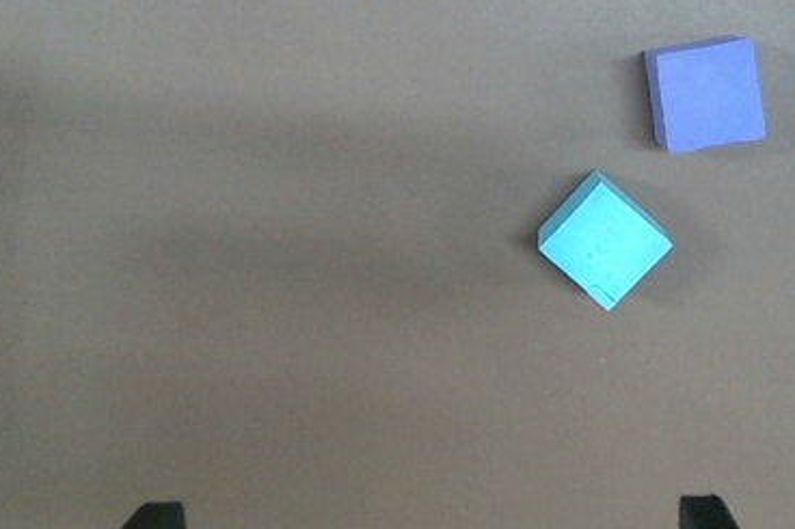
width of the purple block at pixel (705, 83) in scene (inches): 2.5
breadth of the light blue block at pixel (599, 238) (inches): 2.7
